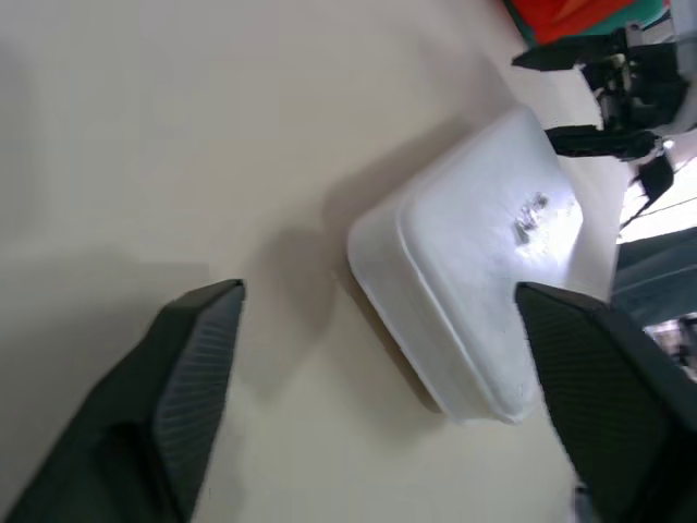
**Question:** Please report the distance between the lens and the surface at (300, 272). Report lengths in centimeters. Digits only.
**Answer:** 13.5

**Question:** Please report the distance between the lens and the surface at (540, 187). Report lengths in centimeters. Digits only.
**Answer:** 21.2

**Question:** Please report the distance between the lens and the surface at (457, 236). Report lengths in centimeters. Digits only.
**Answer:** 14.1

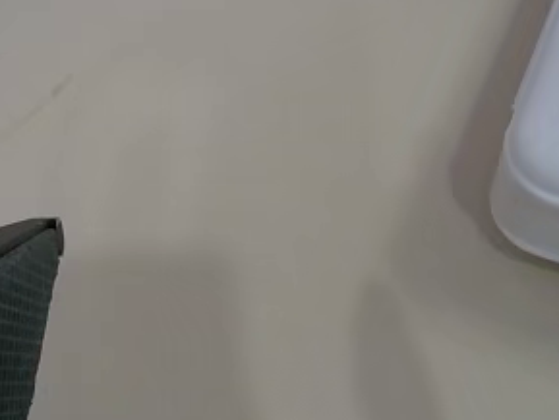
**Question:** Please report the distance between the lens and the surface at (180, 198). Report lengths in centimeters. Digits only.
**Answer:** 19.2

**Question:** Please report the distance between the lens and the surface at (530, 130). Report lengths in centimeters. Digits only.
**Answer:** 15.7

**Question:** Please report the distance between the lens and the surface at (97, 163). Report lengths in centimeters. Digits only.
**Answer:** 19.8

